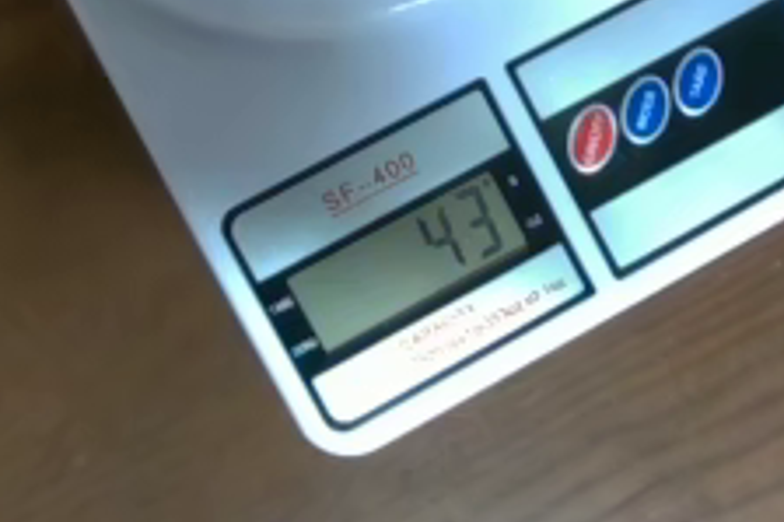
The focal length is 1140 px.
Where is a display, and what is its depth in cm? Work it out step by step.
Location: (449, 239)
Opposite edges: (306, 312), (509, 210)
Apparent size = sqrt((509 - 306)^2 + (312 - 210)^2) = 227 px
True size ≈ 5.1 cm
Distance = focal length * true size / apparent size = 1140 * 5.1 / 227 = 25.6 cm
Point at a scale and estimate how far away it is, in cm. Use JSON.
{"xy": [481, 82], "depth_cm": 25.9}
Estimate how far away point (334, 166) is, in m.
0.253
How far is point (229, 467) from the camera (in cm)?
26.5
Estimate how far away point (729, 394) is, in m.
0.276
